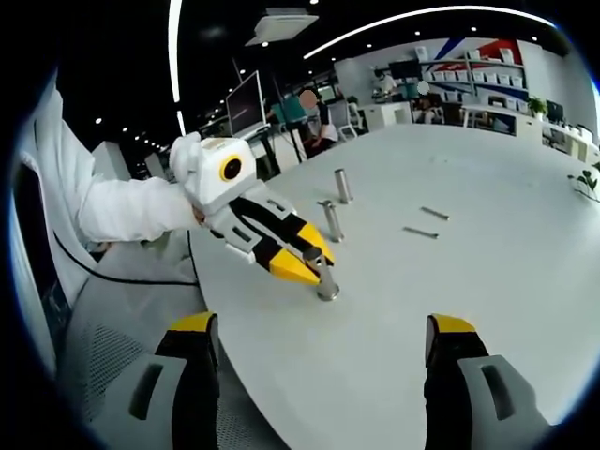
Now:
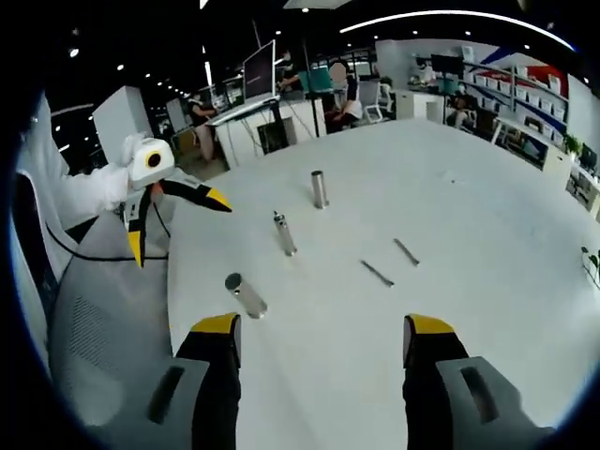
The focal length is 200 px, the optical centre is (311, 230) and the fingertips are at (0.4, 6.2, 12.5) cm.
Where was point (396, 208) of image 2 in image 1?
[410, 188]
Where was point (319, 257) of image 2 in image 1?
[366, 235]
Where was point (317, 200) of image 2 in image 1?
[342, 196]
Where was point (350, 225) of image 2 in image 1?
[379, 207]
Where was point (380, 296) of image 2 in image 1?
[429, 248]
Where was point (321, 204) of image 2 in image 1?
[346, 200]
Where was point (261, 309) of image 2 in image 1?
[334, 291]
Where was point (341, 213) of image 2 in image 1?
[367, 201]
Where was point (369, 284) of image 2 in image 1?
[418, 241]
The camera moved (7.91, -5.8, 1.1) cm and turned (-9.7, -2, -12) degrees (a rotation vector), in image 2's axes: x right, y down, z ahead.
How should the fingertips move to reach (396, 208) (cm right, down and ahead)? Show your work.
Match in image 1: (410, 188)
Lens distortion: too large to triangulate
Depth ≈ 31.4 cm
Right of the camera ≈ 14.2 cm
Down from the camera ≈ -3.6 cm
From the fingertips = (right, down, depth) - fingertips = (14.2, -3.6, 31.4) - (0.4, 6.2, 12.5) = (13.8, -9.8, 18.9) cm
Would closing now pinch that exact spot? no
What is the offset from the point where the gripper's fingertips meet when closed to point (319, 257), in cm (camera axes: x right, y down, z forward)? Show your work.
Match in image 1: (366, 235)
Lens distortion: small
Corrected for the turn = (366, 235) rotated by (9.7, 2, 12) degrees = (375, 213)
Shift in x = 375 - 319 = 56 px
Pixels from centre = 375 - 311 = 64 px
Depth = (focal length · move right - pixels from centre · move ahead) / shift = (200 · 7.91 - 64 · 1.1) / 56 = (1582 - 70.4) / 56 = 1511.6 / 56 = 27.0 cm
Right of the camera = (x - centre x) · depth / focal length = (319 - 311) · 27.0 / 200 = 1.1 cm
Down from the camera = (y - centre y) · depth / focal length = (257 - 230) · 27.0 / 200 = 3.6 cm
From the fingertips = (right, down, depth) - fingertips = (1.1, 3.6, 27.0) - (0.4, 6.2, 12.5) = (0.7, -2.6, 14.5) cm
Would closing now pinch that exact spot? no
